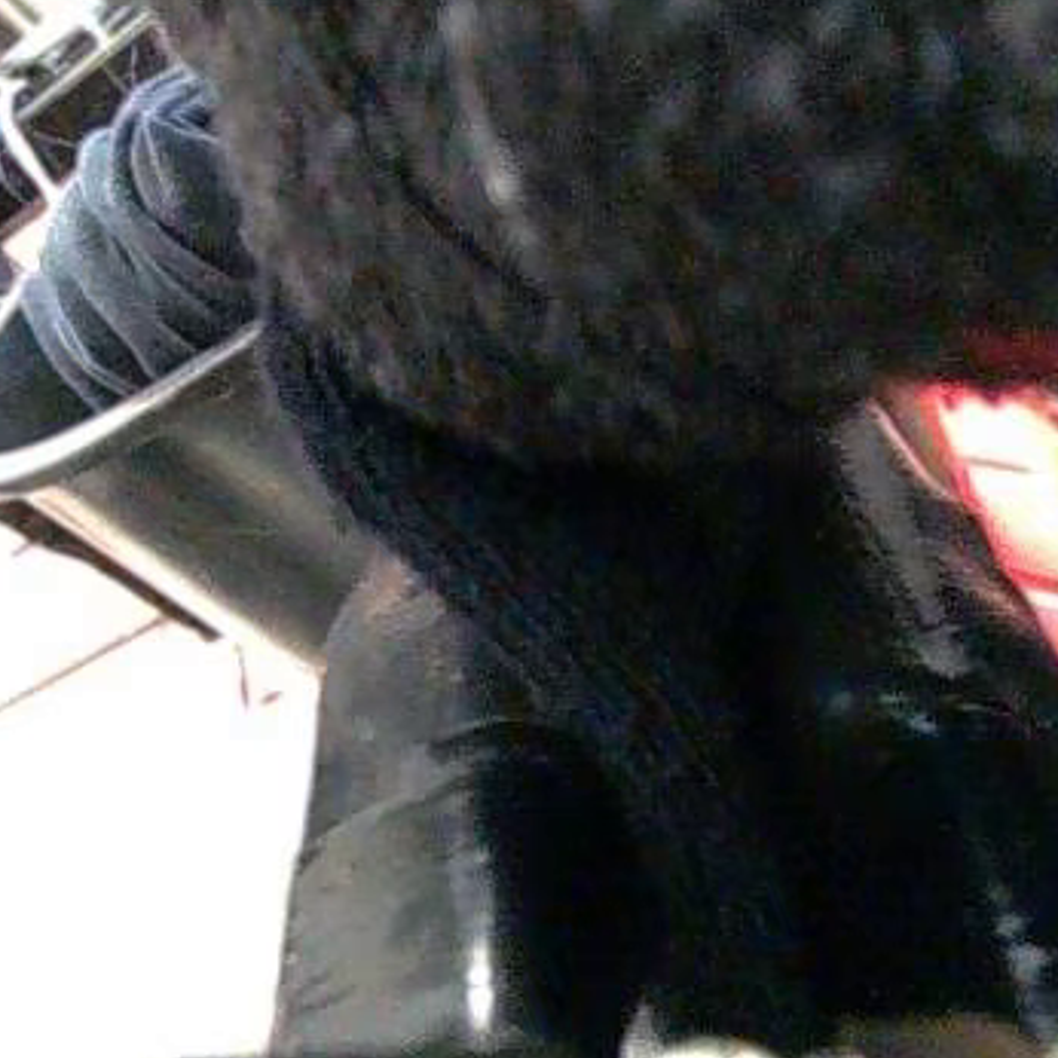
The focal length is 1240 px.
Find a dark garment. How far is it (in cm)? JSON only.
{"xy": [148, 276], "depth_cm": 34.5}
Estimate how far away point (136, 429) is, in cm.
35.8
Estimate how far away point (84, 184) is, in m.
0.351
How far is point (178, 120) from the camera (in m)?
0.331
